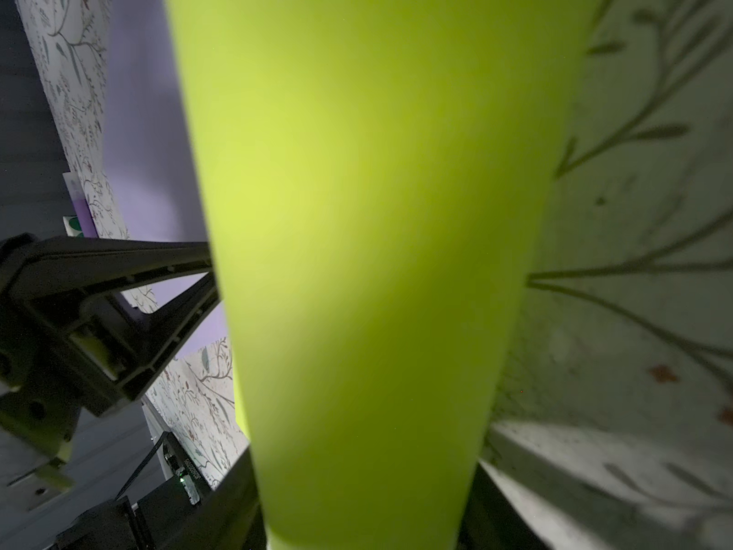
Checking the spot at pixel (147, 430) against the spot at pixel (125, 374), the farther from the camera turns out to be the spot at pixel (147, 430).
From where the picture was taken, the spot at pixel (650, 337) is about 6.2 cm away.
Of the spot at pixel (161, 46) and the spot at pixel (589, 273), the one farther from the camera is the spot at pixel (161, 46).
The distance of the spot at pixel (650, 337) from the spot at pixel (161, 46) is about 22.7 cm.
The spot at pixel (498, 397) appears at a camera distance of 8.7 cm.
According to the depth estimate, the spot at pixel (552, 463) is 8.1 cm from the camera.
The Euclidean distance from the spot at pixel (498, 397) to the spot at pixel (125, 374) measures 14.5 cm.
